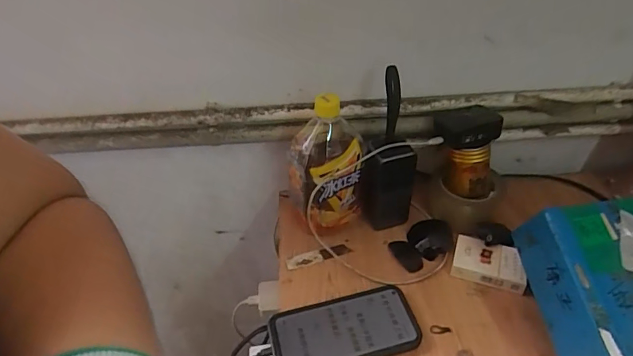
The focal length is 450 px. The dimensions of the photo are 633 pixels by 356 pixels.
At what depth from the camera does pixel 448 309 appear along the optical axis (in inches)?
21.49

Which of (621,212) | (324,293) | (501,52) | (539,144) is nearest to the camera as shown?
(621,212)

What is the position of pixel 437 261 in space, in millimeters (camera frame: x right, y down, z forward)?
(162, 111, 602)

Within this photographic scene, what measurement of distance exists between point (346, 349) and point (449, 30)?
1.348 ft

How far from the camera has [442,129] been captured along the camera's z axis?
0.600 m

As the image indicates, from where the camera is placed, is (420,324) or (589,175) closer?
(420,324)

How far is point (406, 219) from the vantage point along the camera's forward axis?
25.74 inches

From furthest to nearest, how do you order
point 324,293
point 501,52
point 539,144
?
point 539,144 > point 501,52 > point 324,293

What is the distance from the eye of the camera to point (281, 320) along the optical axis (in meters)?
0.531

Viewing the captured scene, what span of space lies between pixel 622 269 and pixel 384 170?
27.8 cm

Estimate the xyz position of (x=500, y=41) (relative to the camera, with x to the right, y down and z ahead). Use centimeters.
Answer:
(25.4, -18.9, 61.3)

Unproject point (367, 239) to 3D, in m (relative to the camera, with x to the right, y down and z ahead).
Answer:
(0.072, 0.088, 0.644)

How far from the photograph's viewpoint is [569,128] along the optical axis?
26.66 inches

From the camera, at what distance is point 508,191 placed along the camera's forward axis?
0.666m

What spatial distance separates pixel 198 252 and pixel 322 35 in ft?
1.503

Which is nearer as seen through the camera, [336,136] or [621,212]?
[621,212]

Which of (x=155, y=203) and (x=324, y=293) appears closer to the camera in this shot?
(x=324, y=293)

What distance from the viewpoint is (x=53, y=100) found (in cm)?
58.2

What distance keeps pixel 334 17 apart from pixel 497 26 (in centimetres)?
21.4

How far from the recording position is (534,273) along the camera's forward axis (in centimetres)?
50.1

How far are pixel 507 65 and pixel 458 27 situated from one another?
5.95 inches

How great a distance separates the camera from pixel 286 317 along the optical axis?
53.1cm

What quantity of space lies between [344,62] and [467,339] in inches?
16.56
